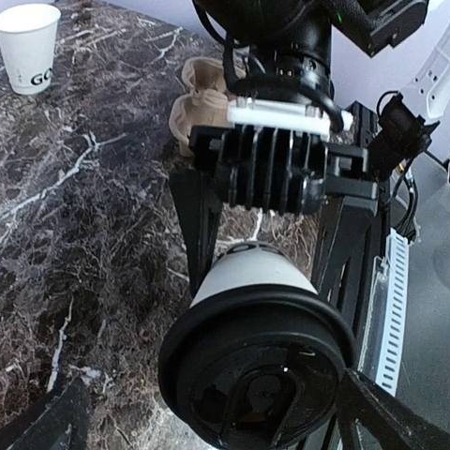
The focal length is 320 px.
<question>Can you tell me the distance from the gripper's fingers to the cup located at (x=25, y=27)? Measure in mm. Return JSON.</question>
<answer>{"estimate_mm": 417}</answer>
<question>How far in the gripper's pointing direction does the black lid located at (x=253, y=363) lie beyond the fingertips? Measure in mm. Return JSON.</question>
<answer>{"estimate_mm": 18}</answer>
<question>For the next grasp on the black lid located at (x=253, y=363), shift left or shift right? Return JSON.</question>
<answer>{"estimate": "right"}</answer>
